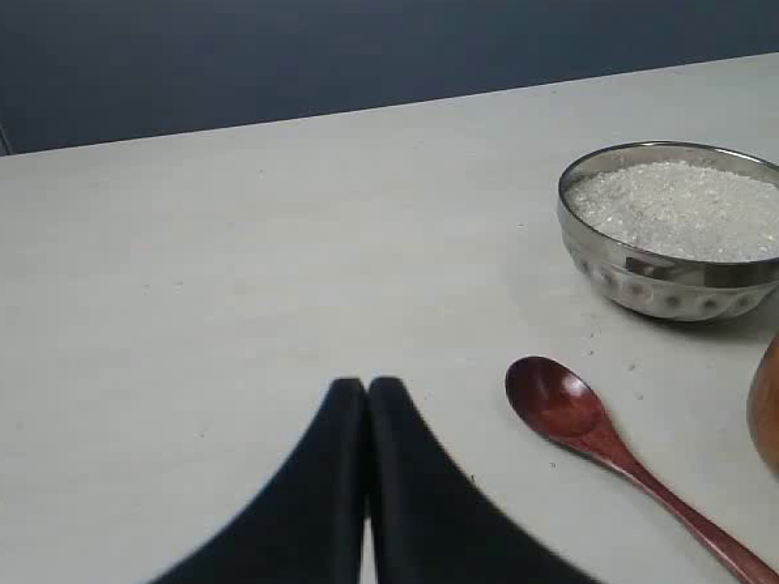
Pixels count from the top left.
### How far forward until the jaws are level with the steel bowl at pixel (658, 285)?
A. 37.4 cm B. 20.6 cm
B

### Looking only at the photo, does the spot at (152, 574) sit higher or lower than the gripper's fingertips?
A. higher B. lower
B

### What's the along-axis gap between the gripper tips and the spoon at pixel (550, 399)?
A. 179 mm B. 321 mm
A

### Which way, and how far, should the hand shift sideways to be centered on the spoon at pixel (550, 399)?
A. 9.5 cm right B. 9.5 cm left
A

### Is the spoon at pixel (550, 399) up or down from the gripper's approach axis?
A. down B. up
A

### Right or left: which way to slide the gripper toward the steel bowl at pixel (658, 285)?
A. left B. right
B

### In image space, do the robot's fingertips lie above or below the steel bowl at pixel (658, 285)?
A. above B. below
B

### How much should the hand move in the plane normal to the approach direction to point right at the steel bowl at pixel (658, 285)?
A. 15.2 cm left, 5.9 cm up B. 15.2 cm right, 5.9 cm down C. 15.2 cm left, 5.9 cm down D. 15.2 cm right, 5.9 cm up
B

